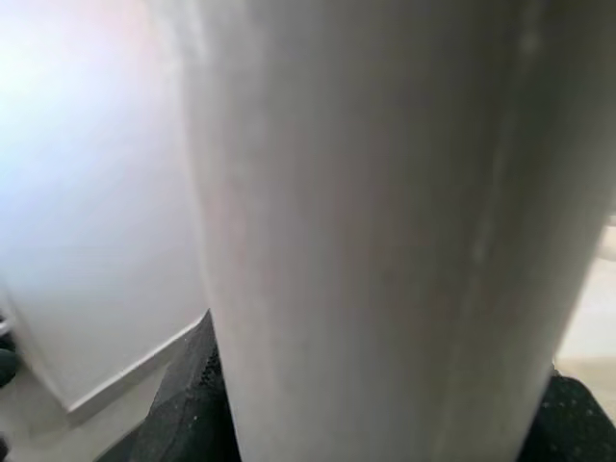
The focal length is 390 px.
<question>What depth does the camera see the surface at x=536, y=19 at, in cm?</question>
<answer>The surface at x=536, y=19 sits about 3.5 cm away.</answer>
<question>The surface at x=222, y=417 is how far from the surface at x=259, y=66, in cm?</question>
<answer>Roughly 5.3 cm.</answer>
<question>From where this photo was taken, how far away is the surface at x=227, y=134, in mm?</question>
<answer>Roughly 46 mm from the viewpoint.</answer>
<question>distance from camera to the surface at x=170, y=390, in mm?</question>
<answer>64 mm from the camera.</answer>
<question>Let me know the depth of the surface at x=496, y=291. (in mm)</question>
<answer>Roughly 48 mm from the viewpoint.</answer>
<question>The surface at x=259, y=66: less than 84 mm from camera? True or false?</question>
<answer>true</answer>
